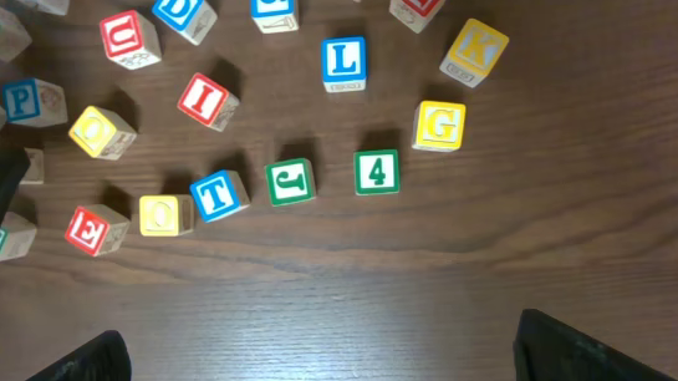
Operator: Distance of the cube at pixel (130, 35) from the lens (m)?
Robot: 0.30 metres
Operator: Determine whether the cube at pixel (130, 35) is narrower than 0.06 metres.
Robot: yes
